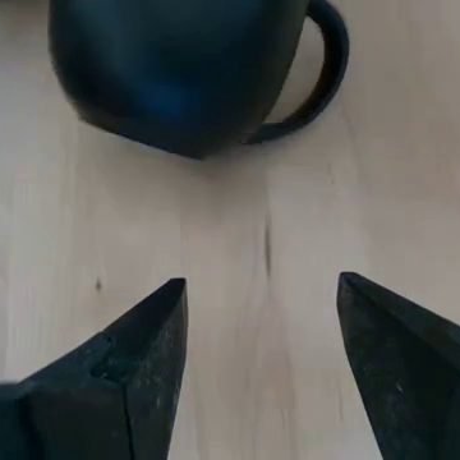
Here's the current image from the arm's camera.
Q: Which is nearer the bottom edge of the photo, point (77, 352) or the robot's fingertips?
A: Point (77, 352) is closer to the bottom edge than the robot's fingertips.
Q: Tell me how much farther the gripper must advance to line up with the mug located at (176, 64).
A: The mug located at (176, 64) is 60 mm ahead.
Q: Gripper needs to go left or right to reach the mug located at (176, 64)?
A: Left, as far as I can tell.
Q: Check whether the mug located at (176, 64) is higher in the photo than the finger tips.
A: Yes.
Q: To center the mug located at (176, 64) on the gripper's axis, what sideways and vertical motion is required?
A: You'd move 26 mm to the left and 59 mm up.
